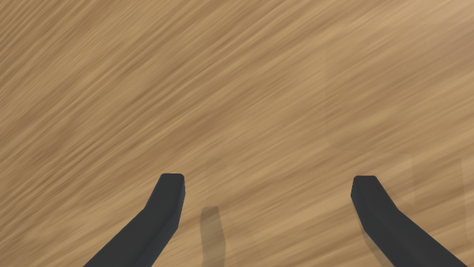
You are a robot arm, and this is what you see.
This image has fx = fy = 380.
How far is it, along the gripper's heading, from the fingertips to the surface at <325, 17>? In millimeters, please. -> Still 42 mm.
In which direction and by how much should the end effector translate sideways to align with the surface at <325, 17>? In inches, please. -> It's 0.9 in to the right.
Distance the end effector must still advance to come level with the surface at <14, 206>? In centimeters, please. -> Looks like 7.3 cm.
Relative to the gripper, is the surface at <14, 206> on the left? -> Yes.
